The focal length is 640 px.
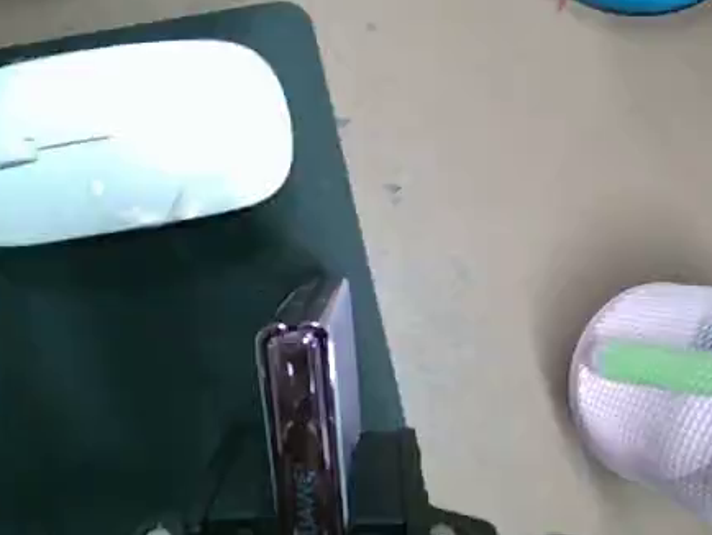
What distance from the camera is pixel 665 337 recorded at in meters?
0.213

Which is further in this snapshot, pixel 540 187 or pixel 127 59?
pixel 540 187

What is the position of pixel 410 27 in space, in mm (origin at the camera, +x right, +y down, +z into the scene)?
(21, -91, 240)

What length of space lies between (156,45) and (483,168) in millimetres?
125

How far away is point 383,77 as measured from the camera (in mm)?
238

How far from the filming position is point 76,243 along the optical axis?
219mm

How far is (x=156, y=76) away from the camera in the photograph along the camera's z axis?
0.199 meters

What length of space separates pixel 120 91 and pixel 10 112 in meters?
0.034

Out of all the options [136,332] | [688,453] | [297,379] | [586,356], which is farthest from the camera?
[586,356]

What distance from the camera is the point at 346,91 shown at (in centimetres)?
23.6

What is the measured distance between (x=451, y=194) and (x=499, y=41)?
6.3 centimetres

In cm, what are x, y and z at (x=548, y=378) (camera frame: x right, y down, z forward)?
(7.7, 4.4, 25.2)

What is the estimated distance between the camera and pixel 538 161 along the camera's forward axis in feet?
0.820

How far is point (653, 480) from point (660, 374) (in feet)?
0.136

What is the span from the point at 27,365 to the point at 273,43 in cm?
14.2

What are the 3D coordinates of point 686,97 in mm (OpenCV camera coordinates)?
(137, -71, 261)

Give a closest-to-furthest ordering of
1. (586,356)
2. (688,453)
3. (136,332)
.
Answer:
(688,453)
(136,332)
(586,356)

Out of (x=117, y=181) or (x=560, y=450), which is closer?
(x=117, y=181)

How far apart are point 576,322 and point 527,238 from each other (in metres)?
0.040

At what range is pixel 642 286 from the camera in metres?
0.256

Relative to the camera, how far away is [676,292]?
0.771ft

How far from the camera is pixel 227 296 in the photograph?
0.228m
